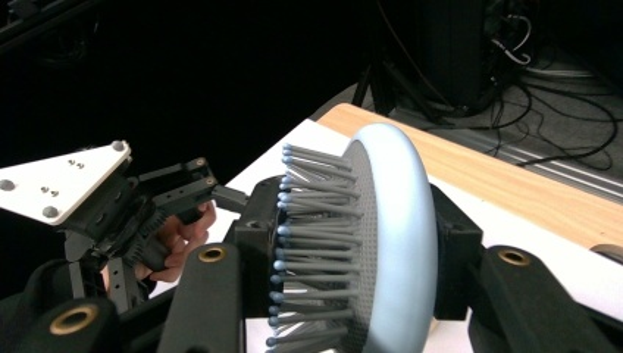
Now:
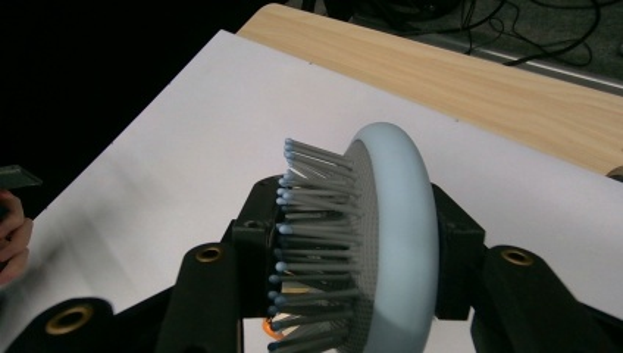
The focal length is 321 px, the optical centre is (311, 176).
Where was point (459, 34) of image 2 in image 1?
[489, 131]
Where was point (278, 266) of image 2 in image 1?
moved
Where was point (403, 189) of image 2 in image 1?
moved
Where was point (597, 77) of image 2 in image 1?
[618, 181]
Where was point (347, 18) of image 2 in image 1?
[390, 109]
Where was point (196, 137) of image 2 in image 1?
hidden
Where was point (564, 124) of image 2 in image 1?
[561, 211]
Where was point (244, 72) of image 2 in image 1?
[325, 151]
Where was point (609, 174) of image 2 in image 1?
[592, 249]
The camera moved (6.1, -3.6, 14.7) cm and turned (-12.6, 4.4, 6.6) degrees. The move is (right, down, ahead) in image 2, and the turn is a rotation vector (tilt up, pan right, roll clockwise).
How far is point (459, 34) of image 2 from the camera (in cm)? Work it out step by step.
Match in image 1: (489, 131)
Lens distortion: small
With the camera's turn undone = (489, 131) rotated by (12.6, -4.4, -6.6) degrees = (458, 39)
Parallax in y = 39 - 34 = 5 px, too small to triangulate
Estimated depth ≈ 123.5 cm
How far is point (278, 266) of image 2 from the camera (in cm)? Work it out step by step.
Match in image 1: it moved, so can't triangulate
Estimated depth ≈ 7.6 cm
